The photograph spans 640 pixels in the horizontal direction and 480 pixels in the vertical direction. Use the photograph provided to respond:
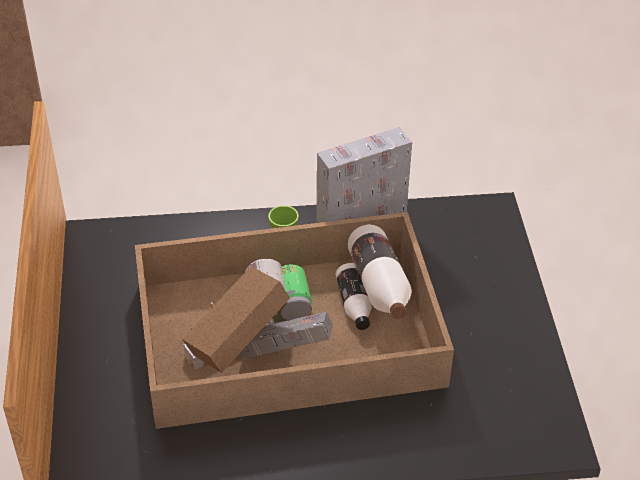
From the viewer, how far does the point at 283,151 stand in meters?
4.402

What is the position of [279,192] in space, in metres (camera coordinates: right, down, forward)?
(-0.141, -0.165, 4.248)

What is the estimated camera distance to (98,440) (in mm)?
2401

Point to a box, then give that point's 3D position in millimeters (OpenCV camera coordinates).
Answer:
(289, 335), at (-62, 193, 2473)

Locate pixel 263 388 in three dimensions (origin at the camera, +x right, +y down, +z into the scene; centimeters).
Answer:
(-11.1, 29.1, 239.4)

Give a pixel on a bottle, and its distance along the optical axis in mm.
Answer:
[354,295], 2598 mm

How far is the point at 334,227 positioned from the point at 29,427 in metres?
0.829

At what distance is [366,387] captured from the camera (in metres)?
2.452

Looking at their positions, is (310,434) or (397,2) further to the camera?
(397,2)

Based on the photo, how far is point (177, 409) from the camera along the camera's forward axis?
239.1 centimetres

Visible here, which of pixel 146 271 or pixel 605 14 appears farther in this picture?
pixel 605 14

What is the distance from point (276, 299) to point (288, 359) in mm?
164

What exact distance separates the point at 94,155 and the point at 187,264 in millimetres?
1822

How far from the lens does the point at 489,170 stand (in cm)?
433.9

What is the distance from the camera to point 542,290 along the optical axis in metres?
2.695

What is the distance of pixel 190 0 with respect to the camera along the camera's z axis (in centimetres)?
507.2

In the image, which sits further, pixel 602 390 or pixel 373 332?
pixel 602 390

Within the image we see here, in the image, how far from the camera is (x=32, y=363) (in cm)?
223.6

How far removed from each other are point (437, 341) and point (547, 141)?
2119 millimetres
